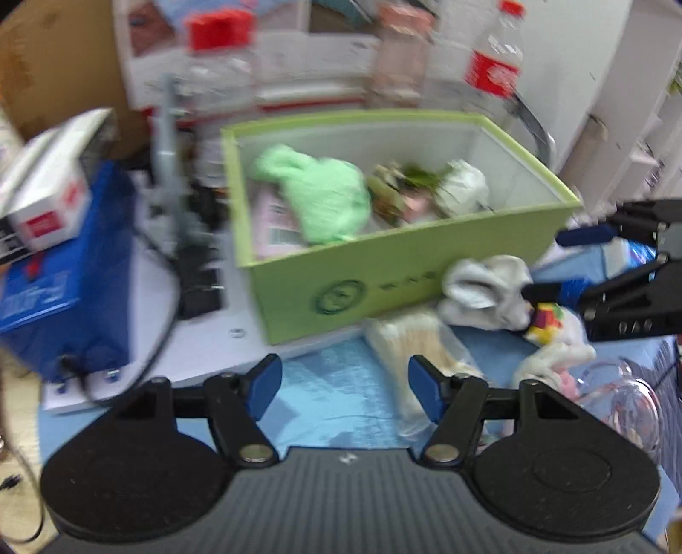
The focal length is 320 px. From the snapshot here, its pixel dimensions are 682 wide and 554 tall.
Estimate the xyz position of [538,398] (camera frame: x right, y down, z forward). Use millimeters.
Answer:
(58, 35, 81)

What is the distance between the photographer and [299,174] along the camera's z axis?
220mm

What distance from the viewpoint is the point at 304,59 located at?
12.15 inches

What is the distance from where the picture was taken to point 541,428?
0.061 meters

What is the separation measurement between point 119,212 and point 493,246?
0.313 m

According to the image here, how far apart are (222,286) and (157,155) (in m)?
0.113

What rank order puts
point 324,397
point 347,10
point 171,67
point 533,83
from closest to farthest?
point 324,397, point 171,67, point 347,10, point 533,83

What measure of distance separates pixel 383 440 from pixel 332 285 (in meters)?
0.112

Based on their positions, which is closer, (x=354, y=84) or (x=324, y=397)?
(x=324, y=397)

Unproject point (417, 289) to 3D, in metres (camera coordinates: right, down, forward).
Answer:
(0.047, 0.004, 0.227)

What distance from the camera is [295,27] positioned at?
268 mm

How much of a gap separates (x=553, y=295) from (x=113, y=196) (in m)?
0.343

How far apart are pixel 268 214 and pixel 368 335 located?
0.120 meters

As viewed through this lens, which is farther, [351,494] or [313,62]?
[313,62]

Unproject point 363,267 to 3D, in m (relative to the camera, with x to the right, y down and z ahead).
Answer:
(0.007, -0.009, 0.182)

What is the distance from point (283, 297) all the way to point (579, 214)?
64.2 cm

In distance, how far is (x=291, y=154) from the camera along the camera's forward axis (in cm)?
24.0

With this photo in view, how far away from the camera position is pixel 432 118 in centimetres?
28.9

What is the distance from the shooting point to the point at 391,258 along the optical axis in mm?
184

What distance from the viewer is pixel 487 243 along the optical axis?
8.35 inches

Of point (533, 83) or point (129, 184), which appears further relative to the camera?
point (533, 83)

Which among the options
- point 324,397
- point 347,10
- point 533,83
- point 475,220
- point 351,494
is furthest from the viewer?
point 533,83

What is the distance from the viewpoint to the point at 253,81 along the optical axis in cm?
21.8
